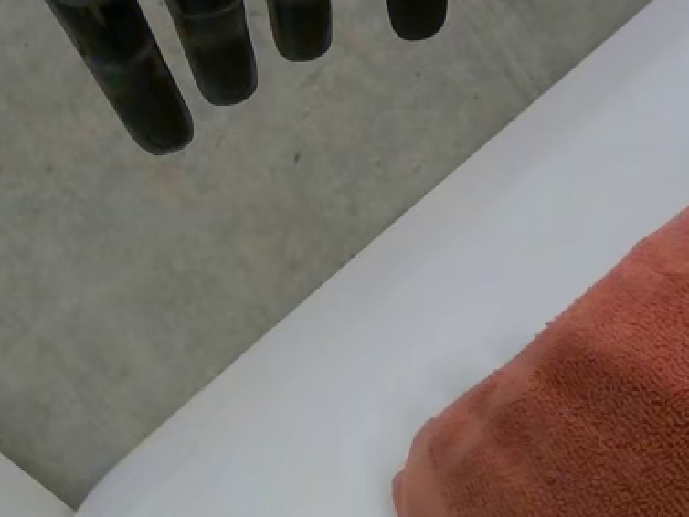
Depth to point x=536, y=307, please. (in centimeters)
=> 34.4 cm
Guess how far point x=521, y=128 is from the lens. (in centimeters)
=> 61.9 cm
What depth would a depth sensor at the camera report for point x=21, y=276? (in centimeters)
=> 63.4 cm
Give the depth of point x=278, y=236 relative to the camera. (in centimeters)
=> 65.8 cm
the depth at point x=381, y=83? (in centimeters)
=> 64.8 cm
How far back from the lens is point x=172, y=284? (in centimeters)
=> 65.3 cm
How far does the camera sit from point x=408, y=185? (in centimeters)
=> 66.5 cm
